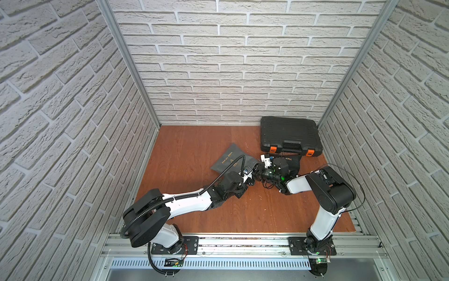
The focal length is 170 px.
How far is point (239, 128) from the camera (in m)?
1.22
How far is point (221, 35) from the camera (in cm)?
80.9
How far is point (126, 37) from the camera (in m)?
0.82
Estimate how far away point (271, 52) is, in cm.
87.3
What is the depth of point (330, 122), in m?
1.16
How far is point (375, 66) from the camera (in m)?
0.79
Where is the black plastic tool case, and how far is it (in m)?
(304, 134), 1.071 m
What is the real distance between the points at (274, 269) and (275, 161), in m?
0.45
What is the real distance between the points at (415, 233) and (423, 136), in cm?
35.4
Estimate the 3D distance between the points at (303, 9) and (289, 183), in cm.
74.6
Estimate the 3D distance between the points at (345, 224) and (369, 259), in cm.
15.3
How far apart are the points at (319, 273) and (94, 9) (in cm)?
140.9
